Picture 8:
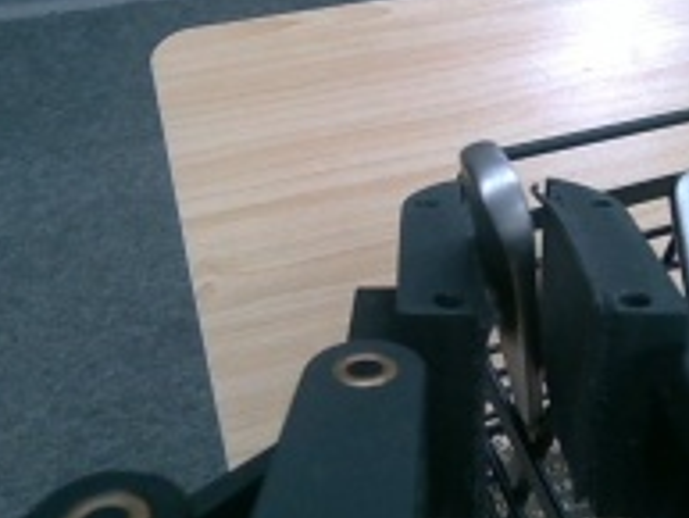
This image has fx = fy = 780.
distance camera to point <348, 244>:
0.327 m
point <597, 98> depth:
0.382 m
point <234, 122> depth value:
0.374 m
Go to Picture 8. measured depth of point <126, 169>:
1.192 m
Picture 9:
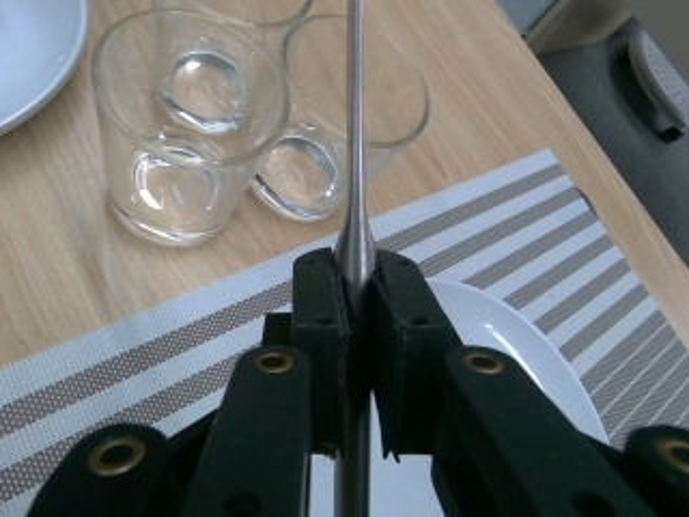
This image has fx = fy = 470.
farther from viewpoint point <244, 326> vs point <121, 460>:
point <244, 326>
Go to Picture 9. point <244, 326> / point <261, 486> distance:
0.186 m
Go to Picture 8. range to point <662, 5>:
0.433 m
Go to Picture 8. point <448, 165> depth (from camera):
0.354 m
